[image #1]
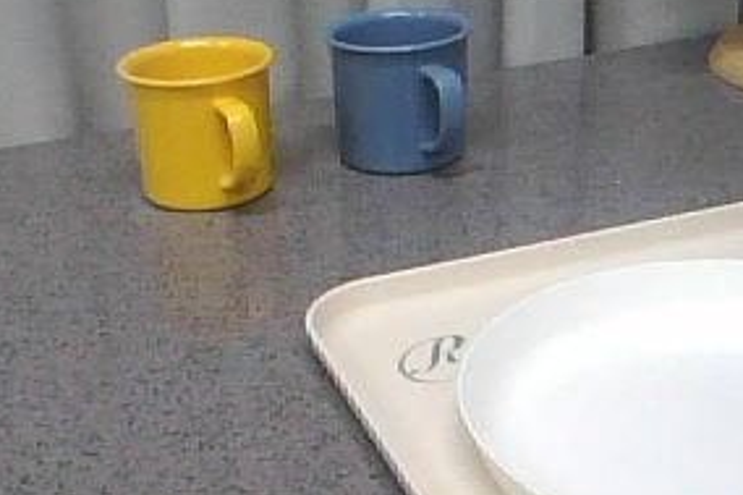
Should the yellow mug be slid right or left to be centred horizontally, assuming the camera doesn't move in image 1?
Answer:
right
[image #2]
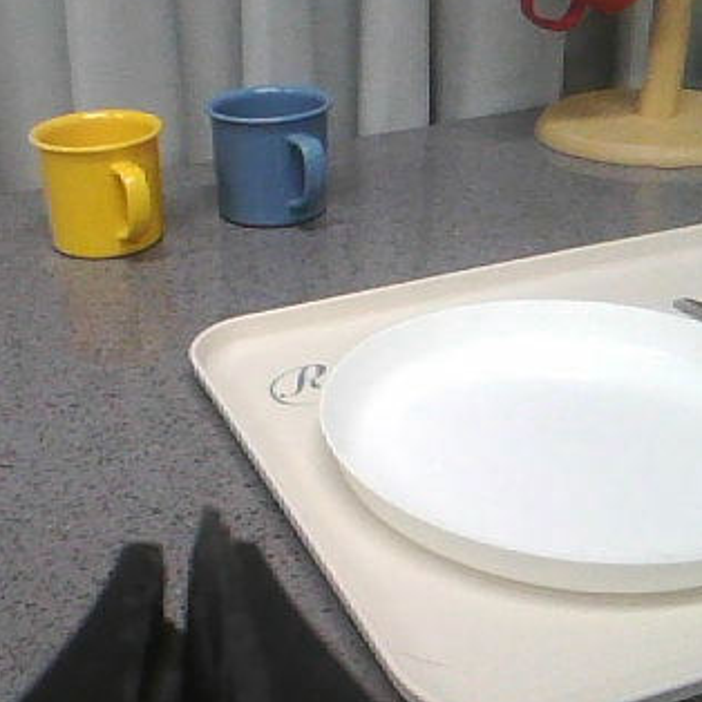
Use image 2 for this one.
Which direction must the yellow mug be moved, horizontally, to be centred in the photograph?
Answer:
right
